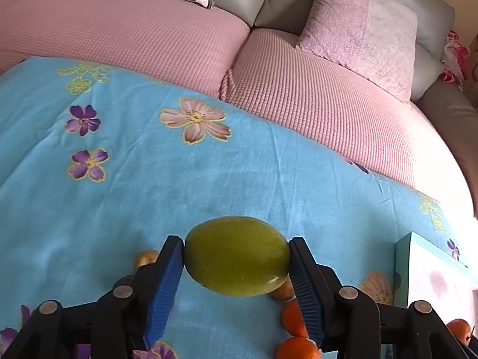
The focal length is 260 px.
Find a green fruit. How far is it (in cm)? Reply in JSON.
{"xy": [233, 256], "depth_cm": 10.2}
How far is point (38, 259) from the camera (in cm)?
15.7
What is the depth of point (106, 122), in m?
0.265
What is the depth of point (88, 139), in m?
0.243
